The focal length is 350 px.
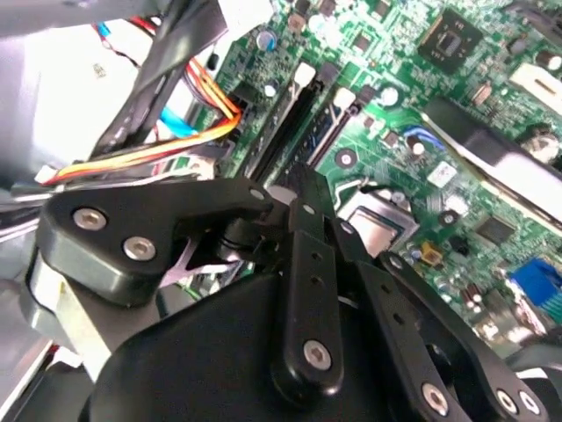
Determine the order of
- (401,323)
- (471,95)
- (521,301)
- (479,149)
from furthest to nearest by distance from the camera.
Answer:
(521,301)
(471,95)
(479,149)
(401,323)

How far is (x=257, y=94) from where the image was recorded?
0.17 meters

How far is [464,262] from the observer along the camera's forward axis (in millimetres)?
226

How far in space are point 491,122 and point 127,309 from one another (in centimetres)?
18.5

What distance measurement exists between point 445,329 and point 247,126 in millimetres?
131

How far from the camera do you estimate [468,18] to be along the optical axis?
0.498 feet

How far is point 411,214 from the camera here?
20.5 centimetres

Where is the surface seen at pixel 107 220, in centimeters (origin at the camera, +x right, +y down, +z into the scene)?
(-3.9, 0.3, 7.8)

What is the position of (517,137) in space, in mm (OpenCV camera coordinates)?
(124, -37, 179)

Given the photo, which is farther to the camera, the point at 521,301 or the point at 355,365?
the point at 521,301

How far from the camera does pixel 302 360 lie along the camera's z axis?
0.06 m

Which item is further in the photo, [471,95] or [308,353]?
[471,95]

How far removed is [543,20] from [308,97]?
104 millimetres

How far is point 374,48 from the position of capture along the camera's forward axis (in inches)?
6.31

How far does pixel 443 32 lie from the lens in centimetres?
15.5

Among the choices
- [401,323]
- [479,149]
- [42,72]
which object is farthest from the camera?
[42,72]

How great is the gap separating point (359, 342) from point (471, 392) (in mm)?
32

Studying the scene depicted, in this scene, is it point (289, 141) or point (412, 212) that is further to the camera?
point (412, 212)

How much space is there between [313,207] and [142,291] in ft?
0.25

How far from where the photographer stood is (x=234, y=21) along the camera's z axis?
0.09 m

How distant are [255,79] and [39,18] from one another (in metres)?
0.11

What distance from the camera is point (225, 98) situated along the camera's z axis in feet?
0.46

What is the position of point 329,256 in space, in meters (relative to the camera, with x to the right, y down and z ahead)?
(0.014, 0.014, 0.099)
